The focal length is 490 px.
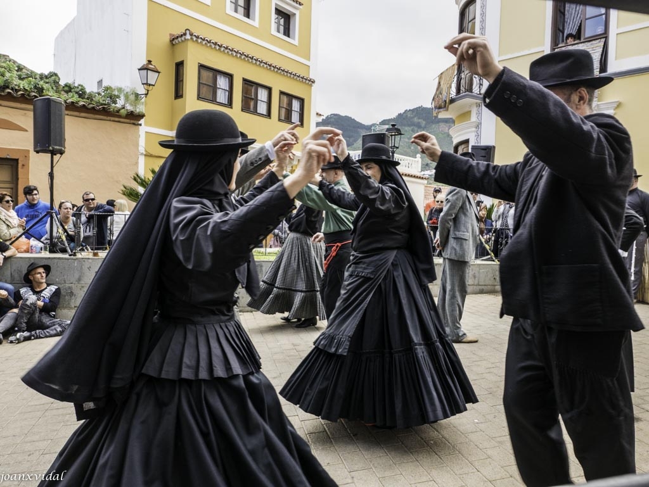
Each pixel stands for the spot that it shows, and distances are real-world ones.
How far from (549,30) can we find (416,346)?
13595 millimetres

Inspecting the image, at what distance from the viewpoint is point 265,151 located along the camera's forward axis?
9.59ft

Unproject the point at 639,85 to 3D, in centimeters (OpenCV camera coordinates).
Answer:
(761, -383, 1184)

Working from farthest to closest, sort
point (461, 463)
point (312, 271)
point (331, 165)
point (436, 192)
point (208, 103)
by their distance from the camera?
point (208, 103) → point (436, 192) → point (312, 271) → point (331, 165) → point (461, 463)

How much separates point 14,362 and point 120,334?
4.59m

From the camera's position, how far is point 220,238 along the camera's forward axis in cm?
169

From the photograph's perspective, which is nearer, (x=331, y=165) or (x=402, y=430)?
(x=402, y=430)

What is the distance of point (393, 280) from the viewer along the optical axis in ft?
12.0

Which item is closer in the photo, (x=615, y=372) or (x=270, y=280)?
(x=615, y=372)

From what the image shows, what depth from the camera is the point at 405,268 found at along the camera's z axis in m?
3.74

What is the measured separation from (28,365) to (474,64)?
5.56 meters

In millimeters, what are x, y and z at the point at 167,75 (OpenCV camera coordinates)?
(-5464, -5827, 17016)

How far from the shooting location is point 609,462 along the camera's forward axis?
1860 mm

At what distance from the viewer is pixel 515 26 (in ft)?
47.5

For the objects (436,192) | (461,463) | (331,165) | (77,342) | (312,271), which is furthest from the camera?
(436,192)

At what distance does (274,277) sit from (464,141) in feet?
35.6

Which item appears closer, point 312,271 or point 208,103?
point 312,271

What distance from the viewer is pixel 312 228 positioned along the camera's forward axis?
745 cm

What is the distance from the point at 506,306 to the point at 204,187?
4.50 ft

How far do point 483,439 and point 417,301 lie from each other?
3.47 ft

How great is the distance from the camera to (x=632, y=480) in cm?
59

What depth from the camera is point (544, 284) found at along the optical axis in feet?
6.45

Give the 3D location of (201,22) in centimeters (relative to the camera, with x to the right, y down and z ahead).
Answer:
(-445, -803, 1781)
